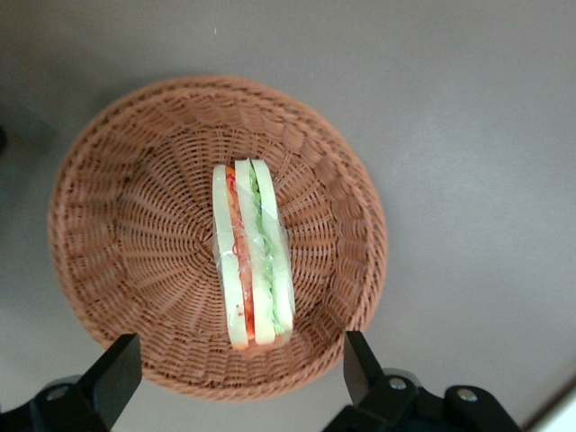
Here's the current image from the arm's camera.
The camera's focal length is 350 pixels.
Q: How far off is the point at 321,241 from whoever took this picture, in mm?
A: Roughly 329 mm
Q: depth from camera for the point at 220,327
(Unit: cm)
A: Roughly 36.1 cm
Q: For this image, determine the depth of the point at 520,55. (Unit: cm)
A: Roughly 29.3 cm
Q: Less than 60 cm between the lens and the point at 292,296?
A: Yep
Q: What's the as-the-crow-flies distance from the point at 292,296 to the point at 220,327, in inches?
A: Roughly 5.3 in
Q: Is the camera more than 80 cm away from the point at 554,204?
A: Nope
